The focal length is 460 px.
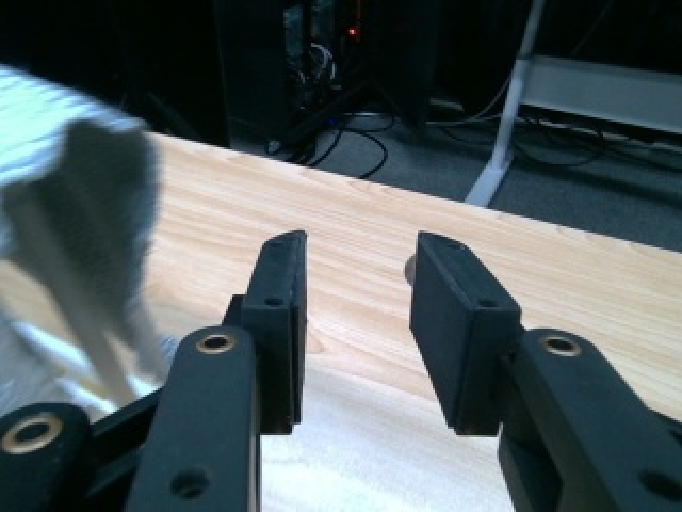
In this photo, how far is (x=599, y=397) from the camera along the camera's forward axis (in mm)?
62

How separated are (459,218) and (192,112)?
136.4 cm

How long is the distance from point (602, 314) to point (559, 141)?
1638 mm

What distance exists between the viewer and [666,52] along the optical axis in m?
1.462

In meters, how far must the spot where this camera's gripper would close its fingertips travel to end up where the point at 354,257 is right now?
0.211

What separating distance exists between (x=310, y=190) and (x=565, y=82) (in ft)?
4.070

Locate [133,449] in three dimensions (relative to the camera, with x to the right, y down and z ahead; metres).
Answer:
(-0.030, 0.028, 0.064)

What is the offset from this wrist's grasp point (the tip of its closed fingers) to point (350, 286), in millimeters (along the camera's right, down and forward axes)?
(2, 11, 189)

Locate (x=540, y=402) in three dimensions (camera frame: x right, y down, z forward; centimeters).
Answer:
(2.8, 2.0, 6.6)

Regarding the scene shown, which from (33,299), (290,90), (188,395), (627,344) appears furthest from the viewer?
(290,90)

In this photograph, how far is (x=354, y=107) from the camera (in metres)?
1.930

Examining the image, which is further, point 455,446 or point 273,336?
point 455,446

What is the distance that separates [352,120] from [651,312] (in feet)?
5.662

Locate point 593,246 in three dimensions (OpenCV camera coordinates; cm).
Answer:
(17.6, -0.7, 32.8)

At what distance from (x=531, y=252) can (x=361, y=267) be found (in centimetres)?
11.9

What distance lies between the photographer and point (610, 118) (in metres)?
1.334

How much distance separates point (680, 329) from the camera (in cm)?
27.3

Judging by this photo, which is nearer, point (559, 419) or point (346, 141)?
point (559, 419)

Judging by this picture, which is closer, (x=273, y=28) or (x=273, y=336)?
(x=273, y=336)

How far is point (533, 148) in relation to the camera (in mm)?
1688

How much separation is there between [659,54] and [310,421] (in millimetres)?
1750

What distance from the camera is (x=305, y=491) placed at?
8.09 inches

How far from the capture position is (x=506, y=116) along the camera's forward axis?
141.9 cm

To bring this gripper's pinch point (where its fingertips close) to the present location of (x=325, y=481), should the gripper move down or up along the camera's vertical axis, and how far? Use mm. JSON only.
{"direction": "down", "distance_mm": 93}

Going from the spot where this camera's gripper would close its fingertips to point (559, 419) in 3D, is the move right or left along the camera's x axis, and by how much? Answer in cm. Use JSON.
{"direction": "right", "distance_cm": 2.4}

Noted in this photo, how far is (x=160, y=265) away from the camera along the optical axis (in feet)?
1.046

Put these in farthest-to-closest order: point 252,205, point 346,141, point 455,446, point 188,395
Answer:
1. point 346,141
2. point 252,205
3. point 455,446
4. point 188,395
